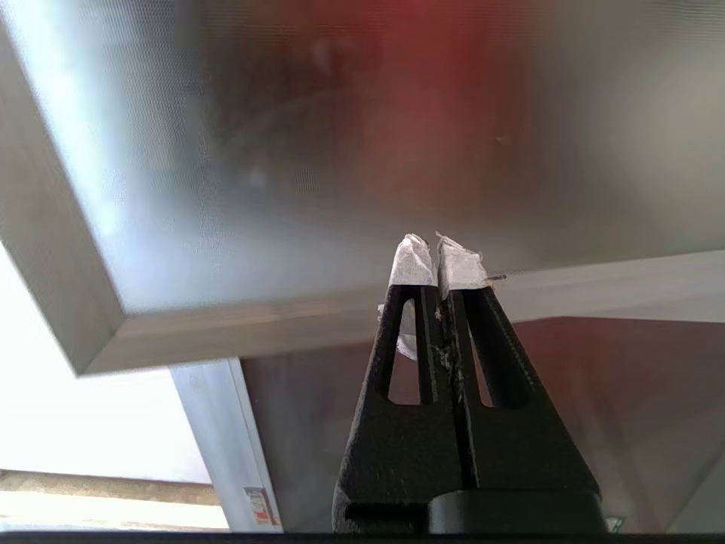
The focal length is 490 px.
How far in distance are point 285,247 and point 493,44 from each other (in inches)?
6.96

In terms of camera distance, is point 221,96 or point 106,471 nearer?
point 221,96

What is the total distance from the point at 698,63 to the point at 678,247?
0.372 feet

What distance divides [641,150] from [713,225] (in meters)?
0.078

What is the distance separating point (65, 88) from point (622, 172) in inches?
12.53

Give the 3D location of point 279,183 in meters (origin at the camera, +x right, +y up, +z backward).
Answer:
(-0.051, 0.053, -0.296)

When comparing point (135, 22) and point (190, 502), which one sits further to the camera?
point (190, 502)

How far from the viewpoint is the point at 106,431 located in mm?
928

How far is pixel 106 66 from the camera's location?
26.8cm

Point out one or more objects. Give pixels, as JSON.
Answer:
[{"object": "tinted glass panel", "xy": [377, 137]}]

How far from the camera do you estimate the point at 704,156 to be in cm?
27.2

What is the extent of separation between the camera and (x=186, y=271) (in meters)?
0.348

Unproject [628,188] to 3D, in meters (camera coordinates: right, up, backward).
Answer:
(0.160, 0.050, -0.283)

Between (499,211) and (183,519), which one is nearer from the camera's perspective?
(499,211)

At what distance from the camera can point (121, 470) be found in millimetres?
1013

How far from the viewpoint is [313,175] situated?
291 mm

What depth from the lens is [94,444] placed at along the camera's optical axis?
0.962 m

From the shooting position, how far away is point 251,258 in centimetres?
33.6
